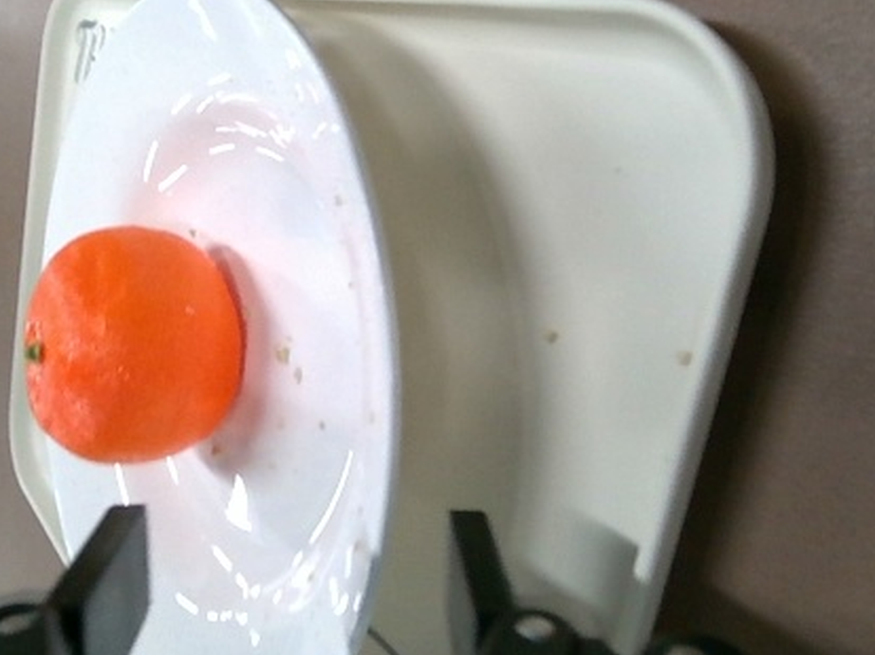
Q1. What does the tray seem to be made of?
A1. Plastic

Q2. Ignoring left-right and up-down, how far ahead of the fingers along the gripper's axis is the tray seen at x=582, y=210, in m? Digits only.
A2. 0.010

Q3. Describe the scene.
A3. An orange citrus fruit sits on a shiny white plate, which rests on a cream tray with some crumbs scattered about. The tray is on a brownish surface. Two dark gripper fingers reach in from the bottom edge.

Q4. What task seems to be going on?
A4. Possibly picking or placing the fruit

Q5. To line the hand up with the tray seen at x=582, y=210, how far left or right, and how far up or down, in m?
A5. right: 0.057, then up: 0.068

